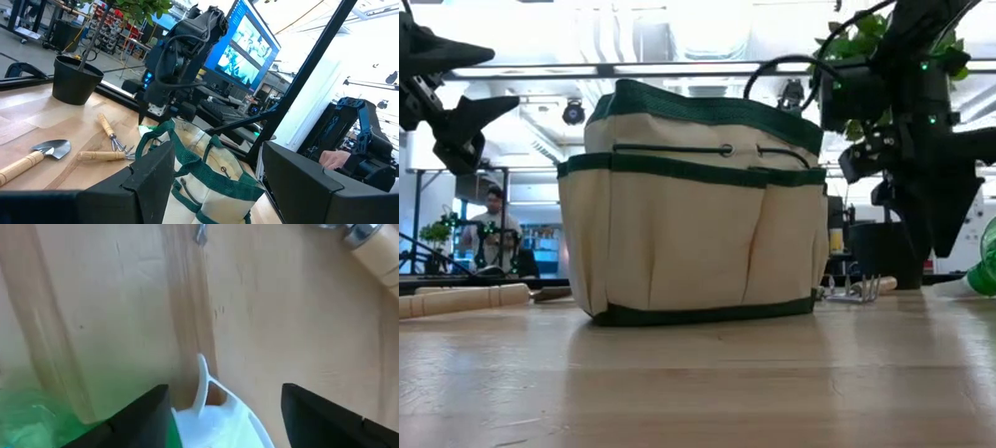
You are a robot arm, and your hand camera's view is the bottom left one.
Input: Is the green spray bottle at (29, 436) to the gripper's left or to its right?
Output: left
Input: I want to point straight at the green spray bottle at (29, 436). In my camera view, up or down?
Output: down
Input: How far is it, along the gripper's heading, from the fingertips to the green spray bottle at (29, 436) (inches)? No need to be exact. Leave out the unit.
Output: 1
